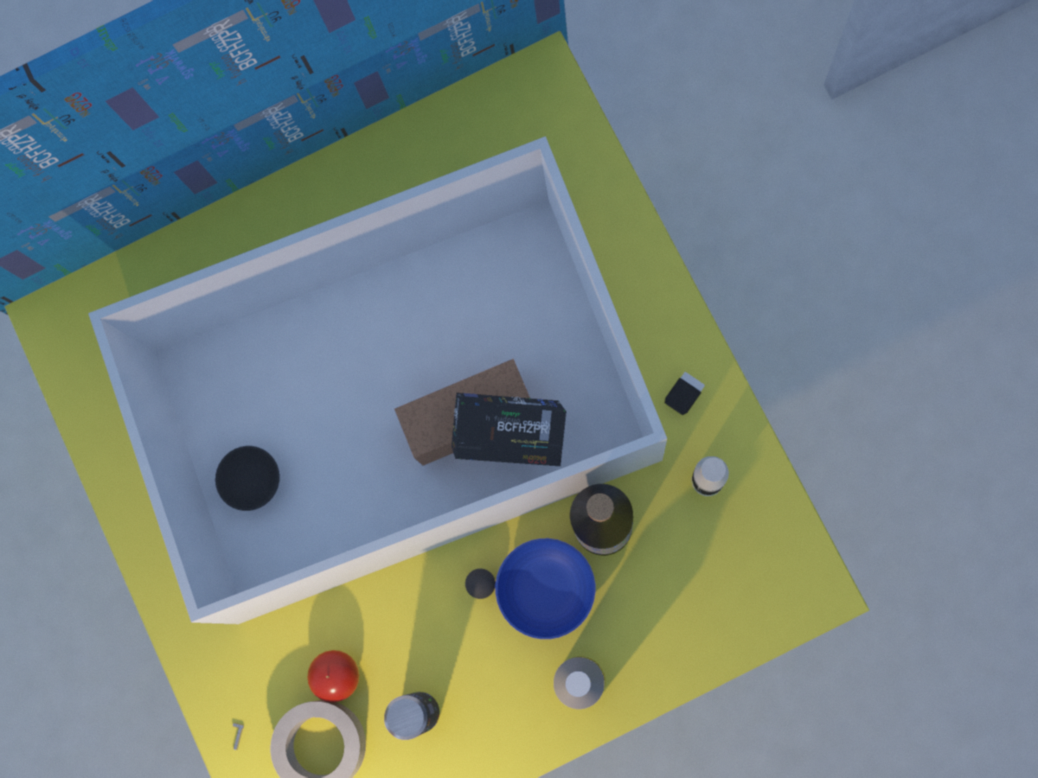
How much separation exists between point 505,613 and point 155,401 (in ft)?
1.74

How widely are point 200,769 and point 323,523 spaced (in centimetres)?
97.2

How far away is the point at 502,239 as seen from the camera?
2.04 meters

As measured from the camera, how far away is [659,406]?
198.6cm

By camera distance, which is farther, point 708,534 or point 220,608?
point 708,534

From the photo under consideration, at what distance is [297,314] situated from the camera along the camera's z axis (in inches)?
80.24

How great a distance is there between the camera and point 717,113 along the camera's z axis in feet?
9.45

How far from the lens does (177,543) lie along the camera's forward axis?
1.79 metres

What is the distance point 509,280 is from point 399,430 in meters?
0.25

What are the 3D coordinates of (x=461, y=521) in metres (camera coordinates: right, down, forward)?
(-0.069, 0.159, 1.795)

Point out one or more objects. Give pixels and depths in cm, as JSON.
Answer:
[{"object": "bottle", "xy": [579, 682], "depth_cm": 180.9}, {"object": "bowl", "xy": [545, 589], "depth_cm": 195.3}]

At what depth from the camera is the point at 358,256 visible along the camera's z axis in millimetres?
1970

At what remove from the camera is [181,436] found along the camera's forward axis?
200.8 cm

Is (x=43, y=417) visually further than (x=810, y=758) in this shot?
Yes

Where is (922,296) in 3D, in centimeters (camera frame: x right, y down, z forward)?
(75.4, -17.2, 279.5)

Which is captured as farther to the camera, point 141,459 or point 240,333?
point 240,333

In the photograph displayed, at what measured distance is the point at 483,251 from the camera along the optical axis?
2035 millimetres

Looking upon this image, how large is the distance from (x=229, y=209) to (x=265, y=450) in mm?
343
